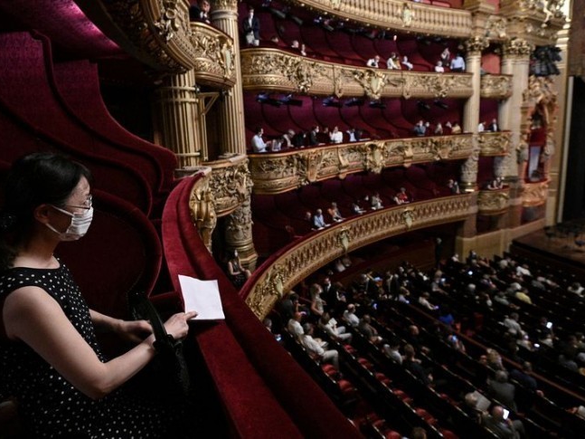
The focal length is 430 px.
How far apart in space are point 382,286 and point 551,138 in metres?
9.38

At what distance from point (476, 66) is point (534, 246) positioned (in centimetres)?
543

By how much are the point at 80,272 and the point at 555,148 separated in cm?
1673

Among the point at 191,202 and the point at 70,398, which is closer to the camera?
the point at 70,398

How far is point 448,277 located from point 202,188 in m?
7.80

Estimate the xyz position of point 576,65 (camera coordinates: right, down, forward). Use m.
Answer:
(8.99, -4.87, 13.95)

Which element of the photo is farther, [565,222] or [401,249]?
[565,222]

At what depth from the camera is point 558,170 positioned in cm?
1510

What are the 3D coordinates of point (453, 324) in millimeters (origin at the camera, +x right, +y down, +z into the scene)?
(2697, 1759, 7328)

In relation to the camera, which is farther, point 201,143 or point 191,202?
point 201,143

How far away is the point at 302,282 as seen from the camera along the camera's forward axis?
28.1ft

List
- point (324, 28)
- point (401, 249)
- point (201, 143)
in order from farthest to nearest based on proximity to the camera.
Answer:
point (401, 249), point (324, 28), point (201, 143)

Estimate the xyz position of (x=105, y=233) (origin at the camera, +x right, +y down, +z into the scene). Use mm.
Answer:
(-651, 47, 1486)

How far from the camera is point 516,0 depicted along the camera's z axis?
12429 millimetres

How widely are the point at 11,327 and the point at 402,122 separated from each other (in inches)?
494

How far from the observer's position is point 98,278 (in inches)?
58.5

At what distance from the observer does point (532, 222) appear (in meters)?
14.6

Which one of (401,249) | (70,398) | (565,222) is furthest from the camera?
(565,222)

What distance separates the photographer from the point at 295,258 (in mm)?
7254

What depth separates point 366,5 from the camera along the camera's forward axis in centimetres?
971

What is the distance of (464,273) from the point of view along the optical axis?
993cm

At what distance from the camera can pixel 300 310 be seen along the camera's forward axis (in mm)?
6607

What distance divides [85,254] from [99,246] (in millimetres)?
50
